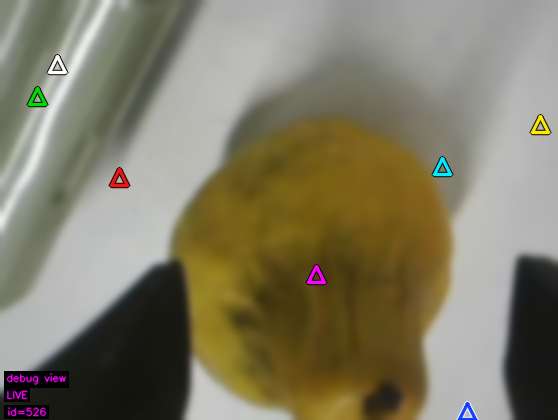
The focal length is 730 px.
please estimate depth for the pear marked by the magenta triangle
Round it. 15 centimetres
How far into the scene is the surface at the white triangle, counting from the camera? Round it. 15 centimetres
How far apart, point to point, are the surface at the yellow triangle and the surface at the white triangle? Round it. 12 centimetres
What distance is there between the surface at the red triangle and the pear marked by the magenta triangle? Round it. 10 centimetres
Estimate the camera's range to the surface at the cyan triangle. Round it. 20 centimetres
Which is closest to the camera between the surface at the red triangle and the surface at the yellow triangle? The surface at the yellow triangle
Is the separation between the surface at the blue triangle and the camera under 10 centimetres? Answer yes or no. No
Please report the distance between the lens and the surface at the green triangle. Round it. 15 centimetres
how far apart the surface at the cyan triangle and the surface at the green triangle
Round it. 11 centimetres
